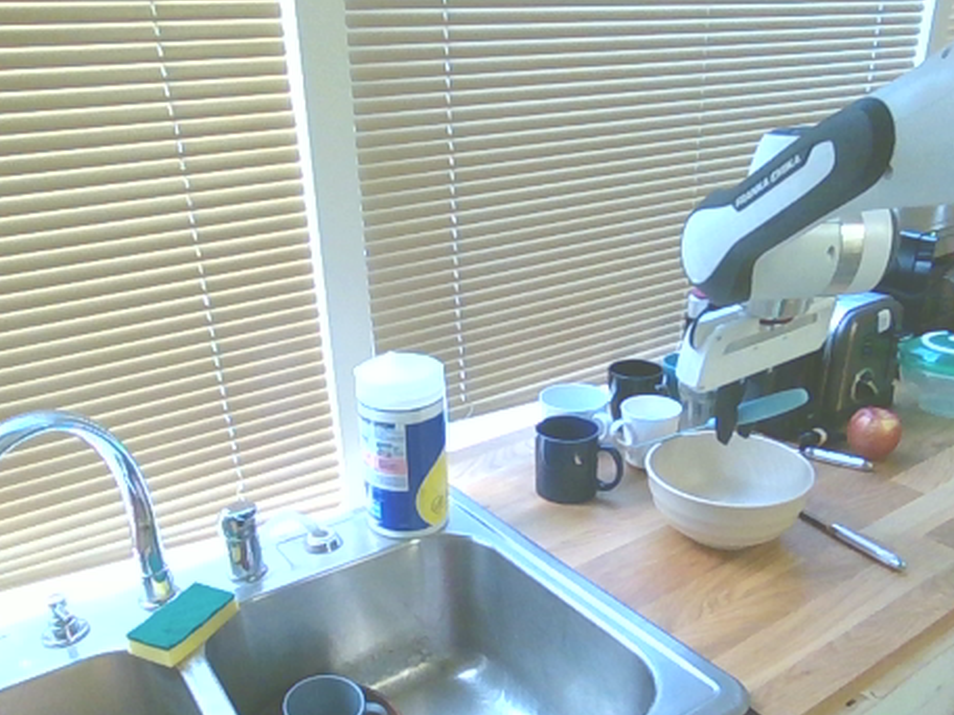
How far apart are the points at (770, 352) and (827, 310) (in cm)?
7.9
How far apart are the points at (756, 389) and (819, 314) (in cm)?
10.2
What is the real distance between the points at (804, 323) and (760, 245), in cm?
28.9
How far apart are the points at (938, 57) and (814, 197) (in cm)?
10.5
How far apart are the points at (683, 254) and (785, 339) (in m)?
0.23
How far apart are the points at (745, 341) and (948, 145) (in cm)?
36.7
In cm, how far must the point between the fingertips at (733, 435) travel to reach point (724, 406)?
5.4
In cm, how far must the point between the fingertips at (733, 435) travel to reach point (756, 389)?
6.7
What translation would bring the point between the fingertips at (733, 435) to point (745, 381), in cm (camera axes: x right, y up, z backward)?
-0.9, 6.0, 6.1
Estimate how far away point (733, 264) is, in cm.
67.7
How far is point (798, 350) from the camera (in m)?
0.90
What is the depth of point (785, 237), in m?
0.62
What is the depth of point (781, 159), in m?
0.60
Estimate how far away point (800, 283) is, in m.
0.70
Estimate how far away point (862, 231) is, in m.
0.69
